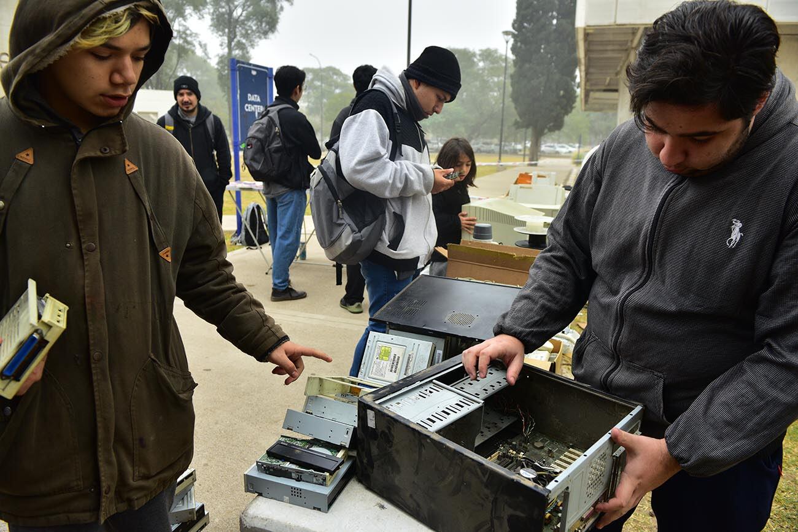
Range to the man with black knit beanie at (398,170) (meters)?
2.37
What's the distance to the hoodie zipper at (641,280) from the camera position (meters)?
1.45
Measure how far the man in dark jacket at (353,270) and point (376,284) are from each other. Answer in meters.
1.44
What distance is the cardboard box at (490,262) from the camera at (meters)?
2.71
